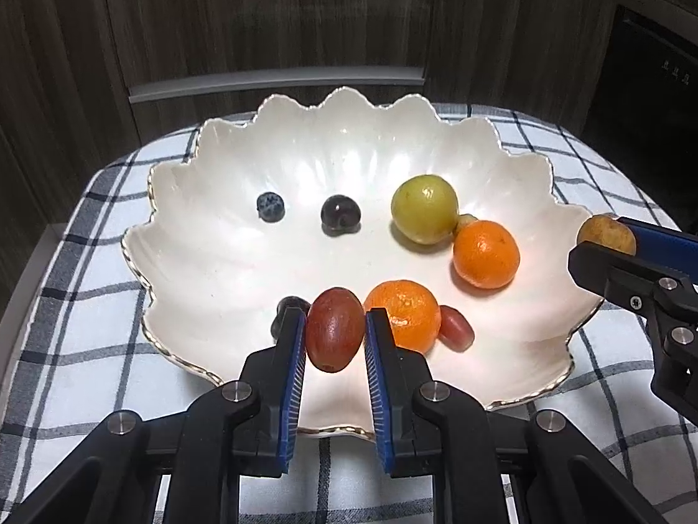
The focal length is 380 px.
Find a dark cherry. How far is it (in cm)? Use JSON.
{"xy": [340, 213], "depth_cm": 27.3}
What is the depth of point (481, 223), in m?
0.237
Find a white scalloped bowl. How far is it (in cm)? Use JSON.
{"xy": [216, 269], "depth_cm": 24.4}
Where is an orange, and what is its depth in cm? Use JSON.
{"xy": [409, 303], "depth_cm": 19.7}
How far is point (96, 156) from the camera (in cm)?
74.6
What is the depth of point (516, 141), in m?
0.394
